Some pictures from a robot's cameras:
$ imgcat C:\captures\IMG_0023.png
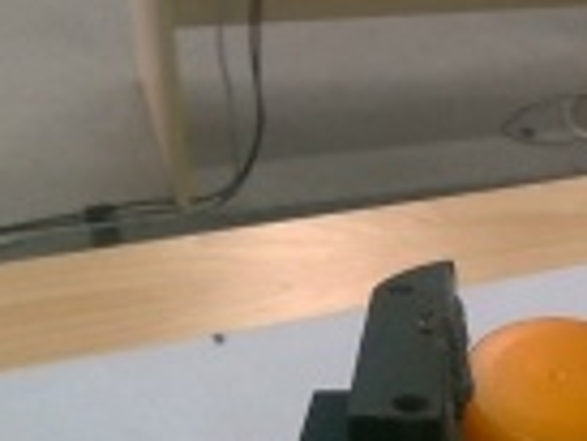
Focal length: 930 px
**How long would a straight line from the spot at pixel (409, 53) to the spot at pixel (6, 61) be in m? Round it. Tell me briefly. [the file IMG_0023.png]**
Just about 0.9 m.

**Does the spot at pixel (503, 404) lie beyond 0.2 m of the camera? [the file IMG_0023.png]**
nope

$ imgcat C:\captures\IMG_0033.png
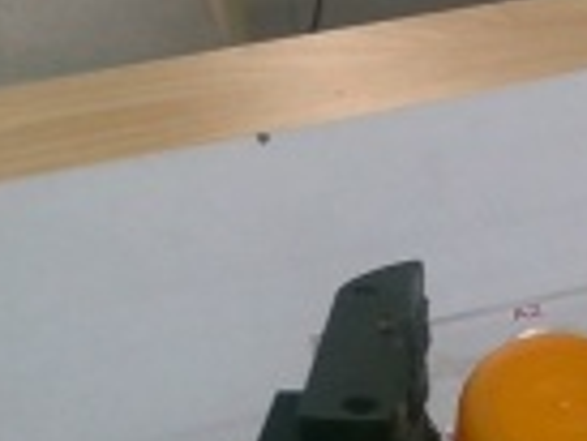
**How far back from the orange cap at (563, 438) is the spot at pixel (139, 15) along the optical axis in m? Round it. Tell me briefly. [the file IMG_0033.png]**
Around 2.0 m deeper.

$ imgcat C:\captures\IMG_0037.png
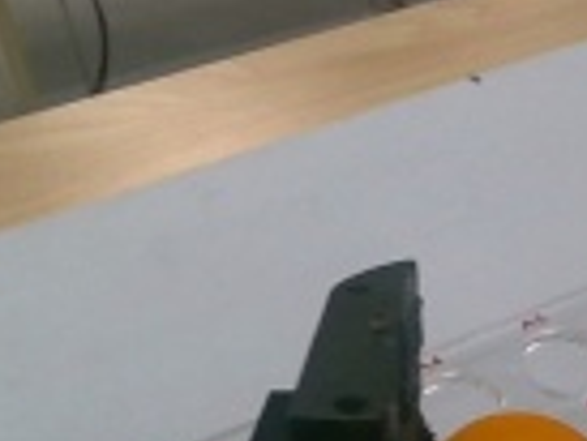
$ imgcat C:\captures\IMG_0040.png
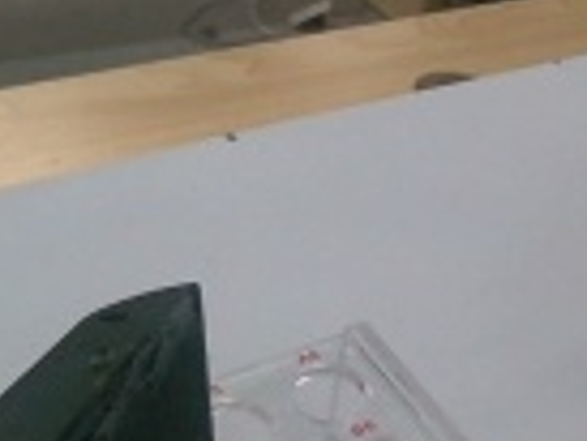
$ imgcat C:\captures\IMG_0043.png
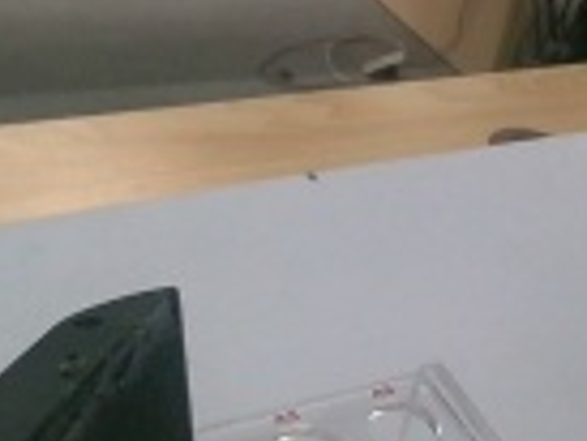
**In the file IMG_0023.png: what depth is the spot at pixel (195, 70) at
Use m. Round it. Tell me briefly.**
Looks like 1.9 m.

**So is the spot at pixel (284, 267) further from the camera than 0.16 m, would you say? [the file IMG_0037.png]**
yep

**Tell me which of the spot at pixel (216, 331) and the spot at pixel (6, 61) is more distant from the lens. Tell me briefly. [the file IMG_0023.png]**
The spot at pixel (6, 61) lies farther out.

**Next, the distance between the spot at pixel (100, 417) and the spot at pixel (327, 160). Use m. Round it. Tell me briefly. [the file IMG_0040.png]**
Best guess: 0.3 m.

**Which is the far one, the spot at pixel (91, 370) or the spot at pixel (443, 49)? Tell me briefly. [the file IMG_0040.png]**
Farther: the spot at pixel (443, 49)

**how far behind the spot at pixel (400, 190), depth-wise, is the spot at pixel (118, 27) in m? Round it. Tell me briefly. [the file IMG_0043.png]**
Roughly 1.7 m farther from the camera.

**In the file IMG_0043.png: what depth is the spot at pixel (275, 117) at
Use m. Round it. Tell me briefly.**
0.5 m, roughly.

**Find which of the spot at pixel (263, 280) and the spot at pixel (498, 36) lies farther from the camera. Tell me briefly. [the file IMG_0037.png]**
It would be the spot at pixel (498, 36).

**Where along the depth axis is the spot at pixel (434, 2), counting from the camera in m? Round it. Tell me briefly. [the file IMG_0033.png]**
About 1.9 m from the camera.

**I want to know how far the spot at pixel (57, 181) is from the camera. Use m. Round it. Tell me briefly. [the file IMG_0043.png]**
Approximately 0.4 m.

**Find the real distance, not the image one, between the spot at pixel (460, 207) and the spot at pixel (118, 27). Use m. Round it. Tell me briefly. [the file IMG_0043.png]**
It's about 1.8 m.

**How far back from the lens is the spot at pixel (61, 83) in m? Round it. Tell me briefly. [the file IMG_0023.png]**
The depth is 2.3 m.

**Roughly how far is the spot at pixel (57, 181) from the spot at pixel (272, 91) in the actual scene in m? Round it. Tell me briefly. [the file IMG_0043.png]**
Approximately 1.5 m.

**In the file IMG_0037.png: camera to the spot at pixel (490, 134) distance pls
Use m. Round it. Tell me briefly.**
Close to 0.4 m.

